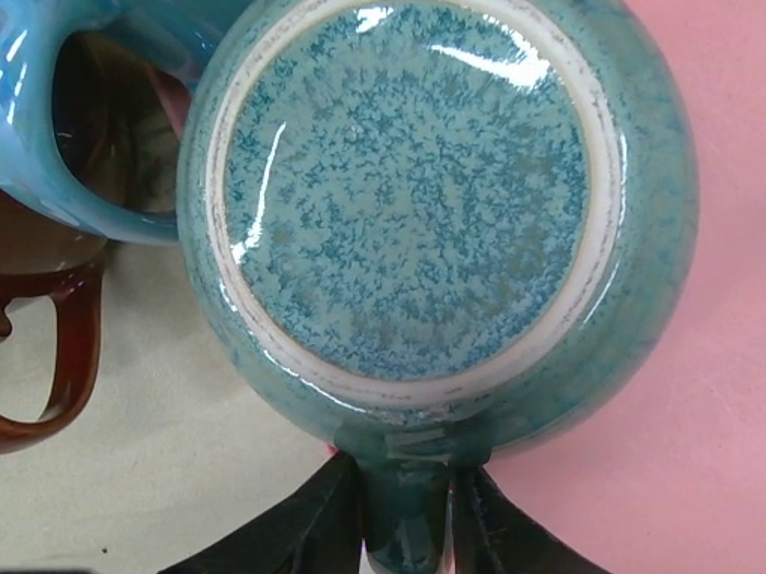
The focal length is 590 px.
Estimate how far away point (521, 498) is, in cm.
18.6
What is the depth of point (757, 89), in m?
0.160
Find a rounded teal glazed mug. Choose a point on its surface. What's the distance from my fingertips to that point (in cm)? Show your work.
Where the fingertips would meet: pixel (408, 462), depth ≈ 14.8 cm
Rounded teal glazed mug: pixel (439, 203), depth ≈ 10.2 cm
Ahead = object depth - fingertip depth = 10.2 - 14.8 = -4.6 cm
Right of the fingertips ≈ 0.8 cm
Down from the fingertips ≈ -5.3 cm
Straight-line distance = sqrt(ahead^2 + right^2 + down^2) = sqrt((-4.6)^2 + 0.8^2 + (-5.3)^2) = 7.1 cm
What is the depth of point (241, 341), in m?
0.111
